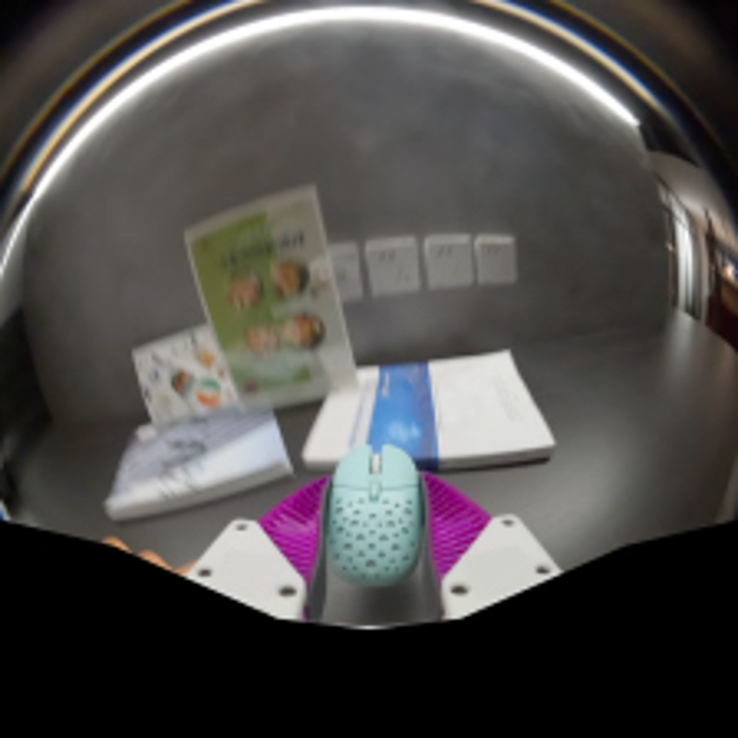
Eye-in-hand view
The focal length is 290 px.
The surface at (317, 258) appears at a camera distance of 37.7 centimeters.
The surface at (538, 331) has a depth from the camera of 54.2 centimeters.
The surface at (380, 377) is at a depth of 46.5 centimeters.
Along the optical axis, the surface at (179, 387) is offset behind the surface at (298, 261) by 8.0 centimeters.
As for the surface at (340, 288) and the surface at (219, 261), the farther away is the surface at (340, 288).
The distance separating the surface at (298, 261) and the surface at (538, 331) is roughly 49.8 centimeters.
